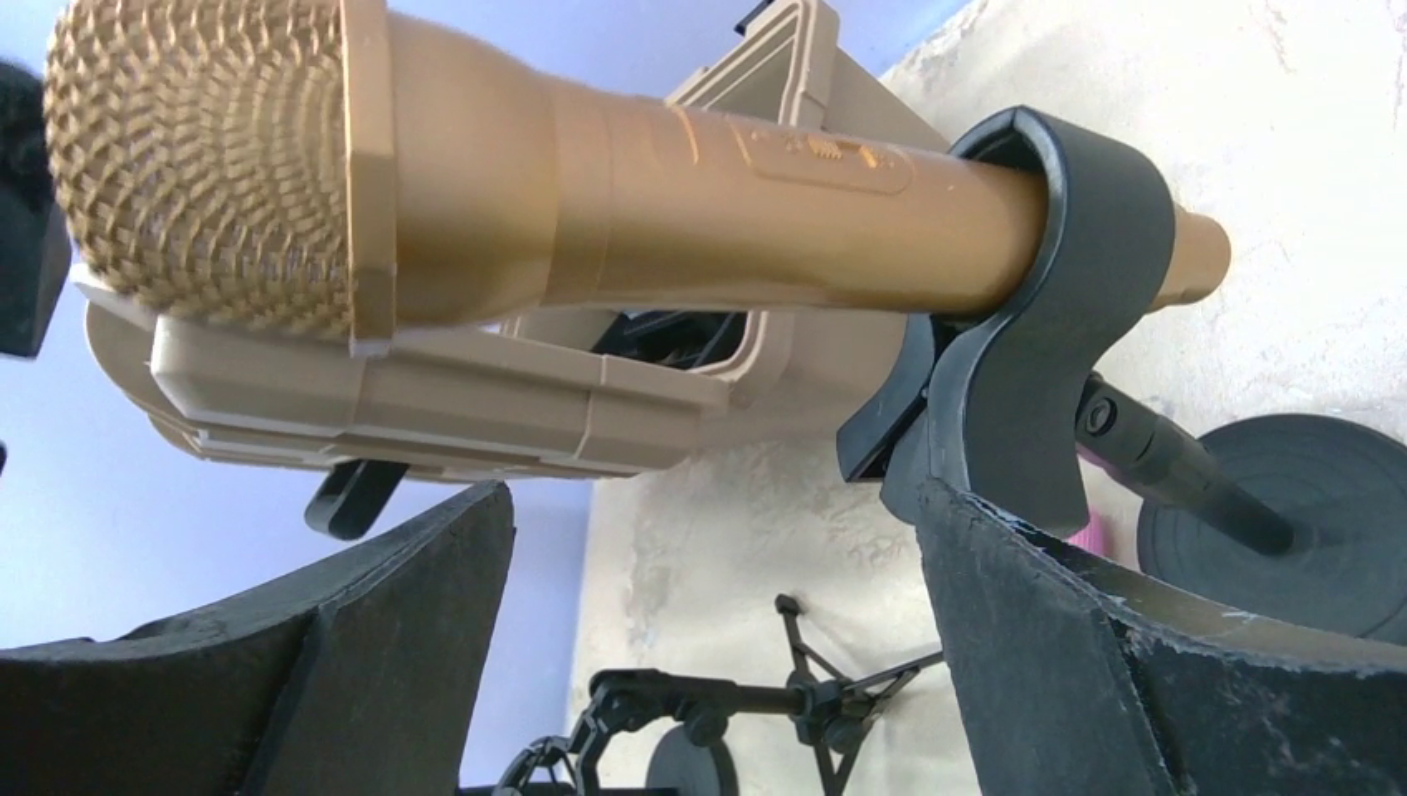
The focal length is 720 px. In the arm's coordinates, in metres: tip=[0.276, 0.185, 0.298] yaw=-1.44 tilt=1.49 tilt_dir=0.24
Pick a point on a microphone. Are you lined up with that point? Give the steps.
Microphone: at (339, 181)
Spot straight below the gripper: (1293, 713)
Gap right in the image ≈ 0.013 m, after correcting for the viewing angle (in raw pixels, the point is left of the landing spot)
Gap up in the image ≈ 0.037 m
Image right, in the arm's axes = (cos(yaw), sin(yaw)) = (cos(-1.44), sin(-1.44)) = (0.130, -0.991)
Image up, in the arm's axes = (-sin(yaw), cos(yaw)) = (0.991, 0.130)
Move = gap right * image right + gap up * image up = 0.013 * (0.130, -0.991) + 0.037 * (0.991, 0.130) = (0.038, -0.008) m
Goal = tip + move = (0.276, 0.185) + (0.038, -0.008) = (0.314, 0.177) m
Length of the move = sqrt(0.038^2 + (-0.008)^2) = 0.039 m
Lined up (within 0.02 m)? 0.039 >= 0.02, so no
